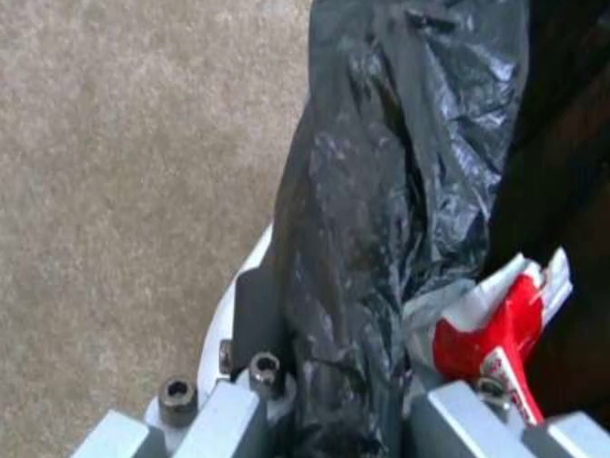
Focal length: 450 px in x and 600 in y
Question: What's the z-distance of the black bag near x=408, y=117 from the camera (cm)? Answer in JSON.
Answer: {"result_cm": 9.7}

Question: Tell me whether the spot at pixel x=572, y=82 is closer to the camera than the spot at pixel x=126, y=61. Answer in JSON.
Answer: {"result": true}

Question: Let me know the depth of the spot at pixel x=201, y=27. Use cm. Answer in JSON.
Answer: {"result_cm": 43.1}

